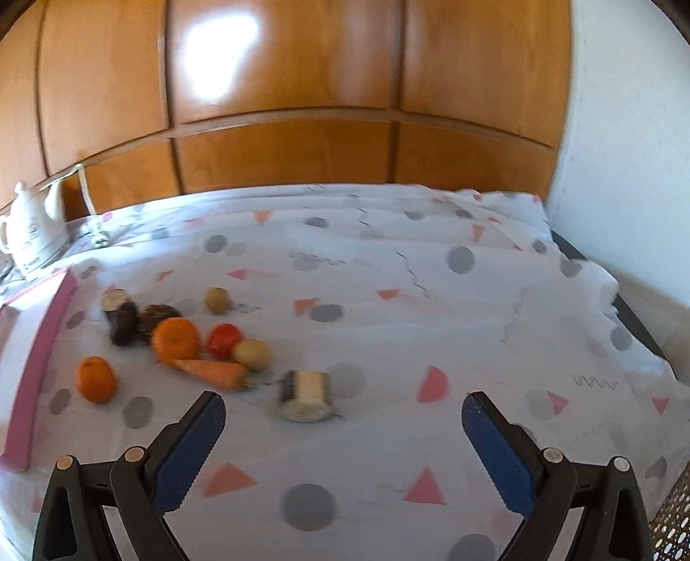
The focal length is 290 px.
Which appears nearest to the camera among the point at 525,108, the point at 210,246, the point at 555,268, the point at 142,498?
the point at 142,498

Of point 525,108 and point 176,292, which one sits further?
point 525,108

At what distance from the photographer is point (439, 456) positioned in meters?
0.153

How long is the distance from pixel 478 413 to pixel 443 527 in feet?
0.310

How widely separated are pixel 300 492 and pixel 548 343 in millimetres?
262

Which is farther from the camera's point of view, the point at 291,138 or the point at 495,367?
the point at 291,138

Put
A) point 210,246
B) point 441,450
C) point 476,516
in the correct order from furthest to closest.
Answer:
point 210,246 > point 441,450 > point 476,516

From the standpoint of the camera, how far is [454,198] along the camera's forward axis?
47.0cm

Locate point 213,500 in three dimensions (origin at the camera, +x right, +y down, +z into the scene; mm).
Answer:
(-78, 127, 119)

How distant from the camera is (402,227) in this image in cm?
37.7

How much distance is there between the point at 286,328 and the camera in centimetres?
24.6

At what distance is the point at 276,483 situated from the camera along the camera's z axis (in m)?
0.135

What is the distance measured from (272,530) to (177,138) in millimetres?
558

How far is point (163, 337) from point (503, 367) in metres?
0.282

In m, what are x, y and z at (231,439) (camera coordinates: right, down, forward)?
(-0.075, 0.103, 0.157)

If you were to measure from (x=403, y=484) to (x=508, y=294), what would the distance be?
0.230 metres

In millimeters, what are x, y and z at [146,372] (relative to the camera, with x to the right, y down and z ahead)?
(-169, 73, 192)

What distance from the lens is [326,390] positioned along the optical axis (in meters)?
0.174

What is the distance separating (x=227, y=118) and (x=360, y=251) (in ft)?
1.094

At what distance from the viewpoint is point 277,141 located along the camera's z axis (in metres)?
0.439

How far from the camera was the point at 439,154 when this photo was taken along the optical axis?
0.472 meters

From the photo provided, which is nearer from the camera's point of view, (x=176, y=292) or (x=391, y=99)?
(x=176, y=292)

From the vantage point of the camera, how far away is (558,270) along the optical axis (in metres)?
0.258
